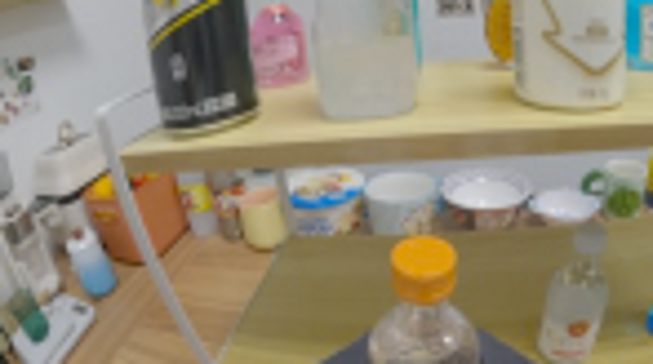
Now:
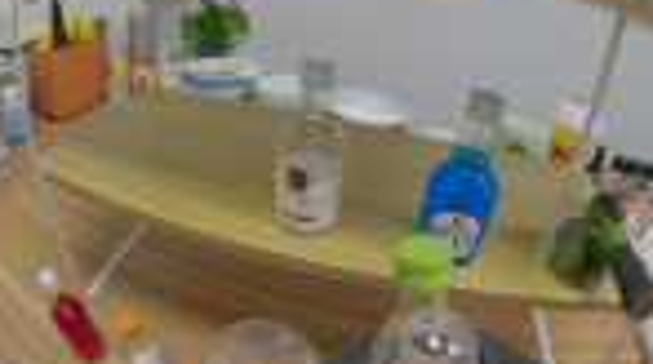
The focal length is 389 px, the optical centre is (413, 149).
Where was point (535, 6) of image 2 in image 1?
hidden
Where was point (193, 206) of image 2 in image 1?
out of view
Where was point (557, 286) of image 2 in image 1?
out of view
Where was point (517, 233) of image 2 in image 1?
out of view
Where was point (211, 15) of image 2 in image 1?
hidden
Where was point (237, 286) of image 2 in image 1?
out of view
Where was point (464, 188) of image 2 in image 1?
out of view
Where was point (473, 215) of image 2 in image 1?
out of view
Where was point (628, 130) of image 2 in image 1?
out of view
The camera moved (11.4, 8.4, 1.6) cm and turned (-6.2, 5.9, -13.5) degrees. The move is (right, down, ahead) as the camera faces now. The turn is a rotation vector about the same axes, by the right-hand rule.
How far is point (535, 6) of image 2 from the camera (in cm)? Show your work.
Same point in image 1: hidden, so can't triangulate
Depth by eye ~ 182.4 cm
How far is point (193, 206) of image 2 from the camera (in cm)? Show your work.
Same point in image 1: out of view, so can't triangulate
Depth by eye ~ 21.6 cm
